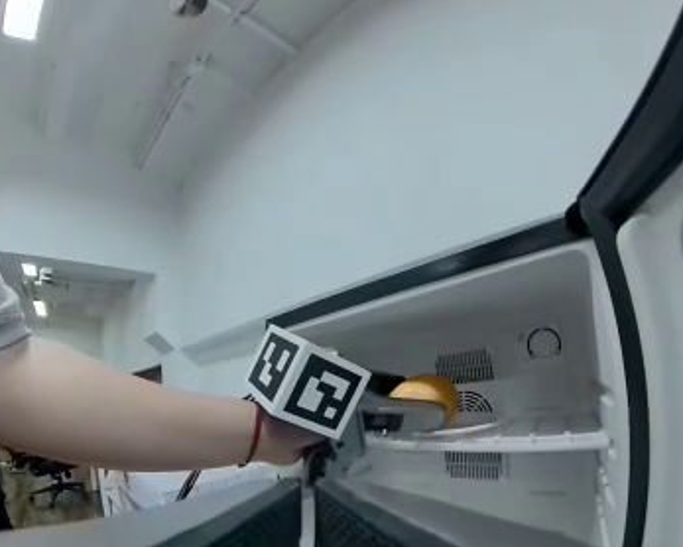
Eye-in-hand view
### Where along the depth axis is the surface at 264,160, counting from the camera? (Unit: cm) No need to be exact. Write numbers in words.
One hundred seventy-three centimetres.

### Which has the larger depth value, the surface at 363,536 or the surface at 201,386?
The surface at 201,386.

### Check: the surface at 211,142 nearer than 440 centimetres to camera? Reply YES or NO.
YES.

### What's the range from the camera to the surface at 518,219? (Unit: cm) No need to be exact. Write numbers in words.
Ninety-one centimetres.

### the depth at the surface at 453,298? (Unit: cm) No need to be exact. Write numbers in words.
Thirty-two centimetres.

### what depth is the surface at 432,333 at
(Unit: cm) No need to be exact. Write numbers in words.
Forty-two centimetres.

